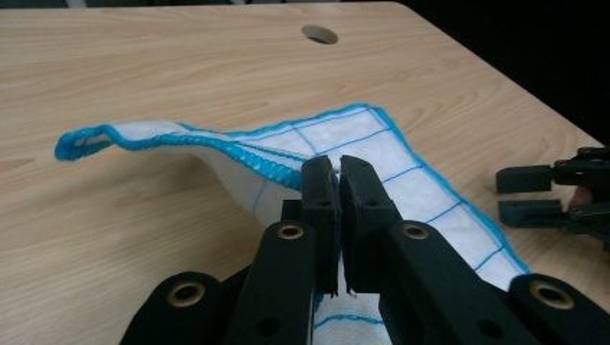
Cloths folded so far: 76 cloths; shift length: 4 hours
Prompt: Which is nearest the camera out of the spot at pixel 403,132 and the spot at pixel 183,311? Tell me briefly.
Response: the spot at pixel 183,311

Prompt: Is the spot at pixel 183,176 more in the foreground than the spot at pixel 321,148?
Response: Yes.

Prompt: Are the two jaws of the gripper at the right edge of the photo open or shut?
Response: They are open, with a gap between them.

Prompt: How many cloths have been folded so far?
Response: 76 cloths

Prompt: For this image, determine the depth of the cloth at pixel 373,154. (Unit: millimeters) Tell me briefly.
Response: 280 mm or so.

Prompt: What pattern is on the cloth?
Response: It has thin blue lines that cross to form large checks on white.

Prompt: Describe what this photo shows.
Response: A black gripper in the foreground is at a white cloth with blue edging, which is partly raised above a light wood-look table. Another black gripper reaches in from the right. There is a round hole in the table near the far edge.

